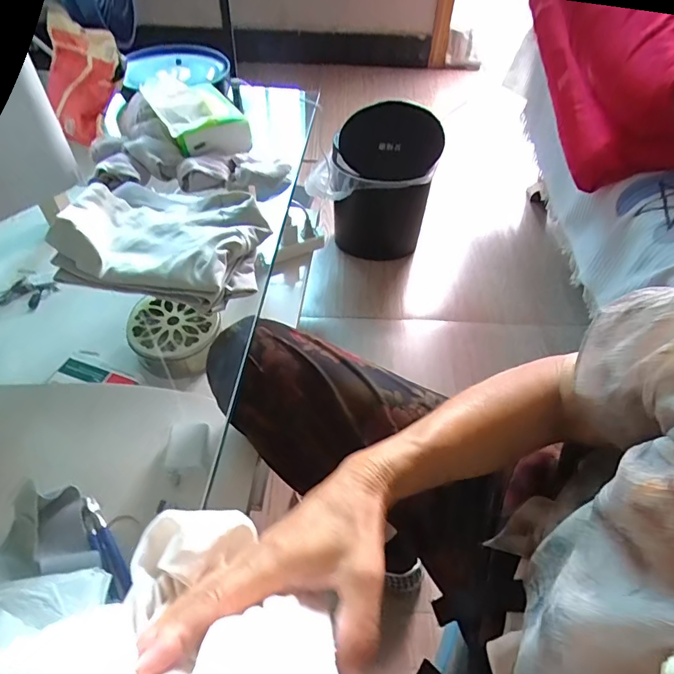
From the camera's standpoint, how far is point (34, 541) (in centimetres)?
47.5

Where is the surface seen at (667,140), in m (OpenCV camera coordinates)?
(0.520, -0.309, 0.718)

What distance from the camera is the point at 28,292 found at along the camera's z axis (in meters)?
0.843

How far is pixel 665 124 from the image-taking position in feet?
2.274

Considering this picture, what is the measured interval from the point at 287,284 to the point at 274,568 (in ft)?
2.315

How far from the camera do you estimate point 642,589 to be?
231 millimetres

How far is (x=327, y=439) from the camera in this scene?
18.68 inches

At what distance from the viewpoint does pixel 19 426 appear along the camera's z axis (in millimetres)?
578

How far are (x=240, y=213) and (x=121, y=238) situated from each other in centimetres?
14.4

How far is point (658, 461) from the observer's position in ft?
0.735

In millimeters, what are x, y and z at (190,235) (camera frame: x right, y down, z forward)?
(-163, -113, 509)

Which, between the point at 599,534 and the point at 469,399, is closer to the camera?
the point at 599,534

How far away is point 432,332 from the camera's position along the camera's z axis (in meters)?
1.083

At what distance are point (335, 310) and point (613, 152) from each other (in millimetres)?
673

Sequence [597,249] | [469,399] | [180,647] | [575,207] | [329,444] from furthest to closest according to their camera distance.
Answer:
1. [575,207]
2. [597,249]
3. [329,444]
4. [469,399]
5. [180,647]

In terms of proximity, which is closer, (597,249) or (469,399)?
(469,399)

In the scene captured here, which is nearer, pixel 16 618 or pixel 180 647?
pixel 180 647

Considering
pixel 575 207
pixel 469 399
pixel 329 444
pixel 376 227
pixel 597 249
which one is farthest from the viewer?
pixel 376 227

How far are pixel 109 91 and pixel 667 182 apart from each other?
0.894 m

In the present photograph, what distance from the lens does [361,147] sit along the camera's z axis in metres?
1.006

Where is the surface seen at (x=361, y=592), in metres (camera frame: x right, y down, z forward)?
(0.014, 0.142, 0.254)

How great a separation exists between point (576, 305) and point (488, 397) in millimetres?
838

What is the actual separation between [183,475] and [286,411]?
17.0 centimetres
